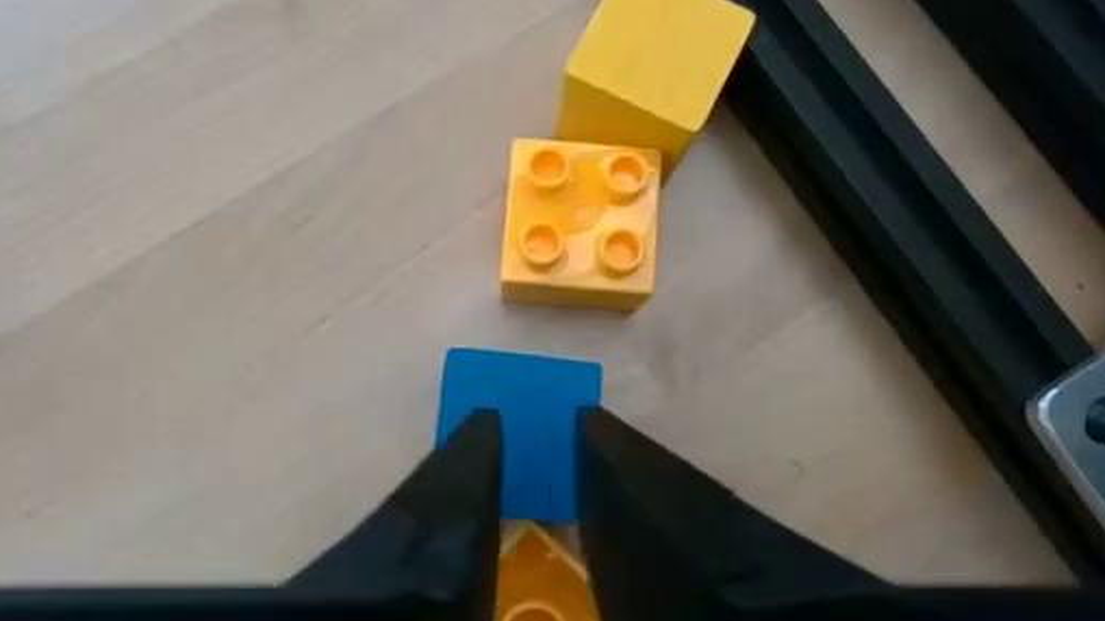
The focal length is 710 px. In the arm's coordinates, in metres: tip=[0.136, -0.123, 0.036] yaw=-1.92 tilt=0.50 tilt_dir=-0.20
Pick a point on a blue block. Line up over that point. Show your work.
Blue block: pixel (519, 417)
Spot straight below the gripper: (551, 437)
Offset right in the picture ≈ -0.006 m
Offset up in the picture ≈ 0.003 m
Picture right, in the arm's axes = (cos(yaw), sin(yaw)) = (cos(-1.92), sin(-1.92)) = (-0.342, -0.940)
Picture up, in the arm's axes = (-sin(yaw), cos(yaw)) = (0.940, -0.342)
Move = offset right × picture right + offset up × picture up = -0.006 × (-0.342, -0.940) + 0.003 × (0.940, -0.342) = (0.005, 0.005) m
Target = tip + move = (0.136, -0.123) + (0.005, 0.005) = (0.141, -0.118) m
Length of the move = √(0.005² + 0.005²) = 0.007 m
Lined up to begin with (within 0.02 m)? 0.007 < 0.02, so yes
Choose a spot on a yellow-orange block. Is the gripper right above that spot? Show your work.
Yellow-orange block: pixel (530, 606)
Spot straight below the gripper: (551, 437)
Offset right in the picture ≈ -0.004 m
Offset up in the picture ≈ -0.032 m
Picture right, in the arm's axes = (cos(yaw), sin(yaw)) = (cos(-1.92), sin(-1.92)) = (-0.342, -0.940)
Picture up, in the arm's axes = (-sin(yaw), cos(yaw)) = (0.940, -0.342)
Move = offset right × picture right + offset up × picture up = -0.004 × (-0.342, -0.940) + (-0.032) × (0.940, -0.342) = (-0.029, 0.015) m
Target = tip + move = (0.136, -0.123) + (-0.029, 0.015) = (0.107, -0.108) m
Length of the move = √((-0.029)² + 0.015²) = 0.033 m
Lined up (within 0.02 m)? 0.033 ≥ 0.02, so no
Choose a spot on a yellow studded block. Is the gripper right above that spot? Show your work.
Yellow studded block: pixel (585, 222)
Spot straight below the gripper: (551, 437)
Offset right in the picture ≈ 0.007 m
Offset up in the picture ≈ 0.044 m
Picture right, in the arm's axes = (cos(yaw), sin(yaw)) = (cos(-1.92), sin(-1.92)) = (-0.342, -0.940)
Picture up, in the arm's axes = (-sin(yaw), cos(yaw)) = (0.940, -0.342)
Move = offset right × picture right + offset up × picture up = 0.007 × (-0.342, -0.940) + 0.044 × (0.940, -0.342) = (0.039, -0.022) m
Target = tip + move = (0.136, -0.123) + (0.039, -0.022) = (0.175, -0.145) m
Length of the move = √(0.039² + (-0.022)²) = 0.045 m
Lined up (within 0.02 m)? 0.045 ≥ 0.02, so no
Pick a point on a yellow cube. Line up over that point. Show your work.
Yellow cube: pixel (656, 55)
Spot straight below the gripper: (551, 437)
Offset right in the picture ≈ 0.022 m
Offset up in the picture ≈ 0.077 m
Picture right, in the arm's axes = (cos(yaw), sin(yaw)) = (cos(-1.92), sin(-1.92)) = (-0.342, -0.940)
Picture up, in the arm's axes = (-sin(yaw), cos(yaw)) = (0.940, -0.342)
Move = offset right × picture right + offset up × picture up = 0.022 × (-0.342, -0.940) + 0.077 × (0.940, -0.342) = (0.065, -0.047) m
Target = tip + move = (0.136, -0.123) + (0.065, -0.047) = (0.201, -0.170) m
Length of the move = √(0.065² + (-0.047)²) = 0.080 m
Lined up to begin with (within 0.02 m)? 0.080 ≥ 0.02, so no
